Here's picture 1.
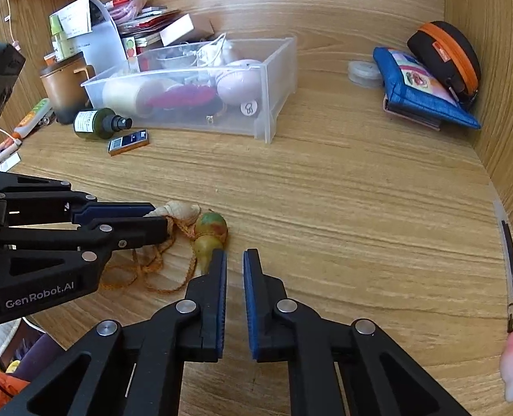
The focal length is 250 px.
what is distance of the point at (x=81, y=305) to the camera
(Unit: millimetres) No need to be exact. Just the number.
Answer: 125
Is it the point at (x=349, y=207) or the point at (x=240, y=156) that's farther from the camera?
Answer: point at (x=240, y=156)
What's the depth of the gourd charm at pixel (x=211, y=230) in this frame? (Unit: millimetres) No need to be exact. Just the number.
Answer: 151
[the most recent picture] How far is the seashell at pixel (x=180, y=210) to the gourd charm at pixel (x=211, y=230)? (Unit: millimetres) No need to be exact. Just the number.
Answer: 30
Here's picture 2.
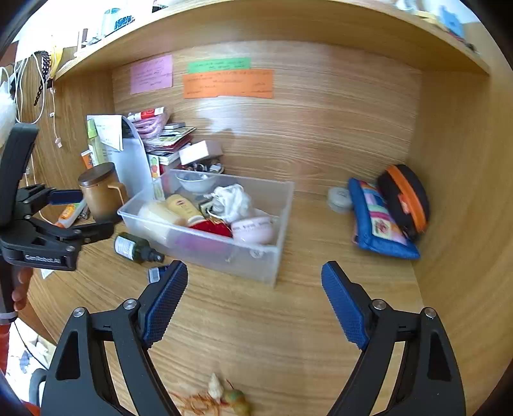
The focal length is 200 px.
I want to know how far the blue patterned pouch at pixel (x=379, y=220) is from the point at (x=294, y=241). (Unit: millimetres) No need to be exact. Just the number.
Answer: 150
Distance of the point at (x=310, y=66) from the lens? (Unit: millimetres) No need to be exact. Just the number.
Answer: 296
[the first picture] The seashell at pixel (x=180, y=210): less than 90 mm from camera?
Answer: No.
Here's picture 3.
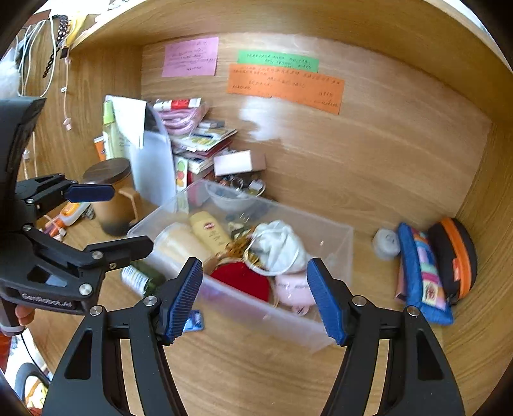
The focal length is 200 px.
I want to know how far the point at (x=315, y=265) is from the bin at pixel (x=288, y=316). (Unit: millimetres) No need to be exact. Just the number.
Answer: 78
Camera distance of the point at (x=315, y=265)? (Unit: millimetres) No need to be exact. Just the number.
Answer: 105
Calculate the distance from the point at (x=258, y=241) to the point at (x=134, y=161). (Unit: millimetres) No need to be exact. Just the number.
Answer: 304
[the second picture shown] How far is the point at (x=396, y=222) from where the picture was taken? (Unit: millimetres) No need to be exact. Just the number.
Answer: 270
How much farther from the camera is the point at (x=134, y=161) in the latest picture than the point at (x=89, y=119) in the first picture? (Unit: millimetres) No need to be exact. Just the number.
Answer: 101
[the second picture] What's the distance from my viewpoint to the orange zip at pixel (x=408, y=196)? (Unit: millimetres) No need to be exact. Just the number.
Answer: 249
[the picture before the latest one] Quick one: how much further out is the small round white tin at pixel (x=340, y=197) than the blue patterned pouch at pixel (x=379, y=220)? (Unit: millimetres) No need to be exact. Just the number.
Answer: 120
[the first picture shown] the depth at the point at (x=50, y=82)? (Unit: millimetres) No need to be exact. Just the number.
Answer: 270
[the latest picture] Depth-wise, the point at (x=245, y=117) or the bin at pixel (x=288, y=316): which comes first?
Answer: bin at pixel (x=288, y=316)
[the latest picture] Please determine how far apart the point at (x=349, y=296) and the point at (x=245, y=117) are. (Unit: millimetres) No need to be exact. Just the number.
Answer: 354
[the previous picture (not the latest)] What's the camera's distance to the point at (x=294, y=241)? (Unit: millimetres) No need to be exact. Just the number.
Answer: 333
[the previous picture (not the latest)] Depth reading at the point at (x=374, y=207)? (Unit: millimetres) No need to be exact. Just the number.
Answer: 303
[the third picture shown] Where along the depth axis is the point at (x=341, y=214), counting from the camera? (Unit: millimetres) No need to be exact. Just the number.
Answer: 372
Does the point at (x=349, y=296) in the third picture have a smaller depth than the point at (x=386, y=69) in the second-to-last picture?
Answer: Yes.
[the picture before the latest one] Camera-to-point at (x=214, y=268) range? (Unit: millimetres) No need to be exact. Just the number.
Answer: 276
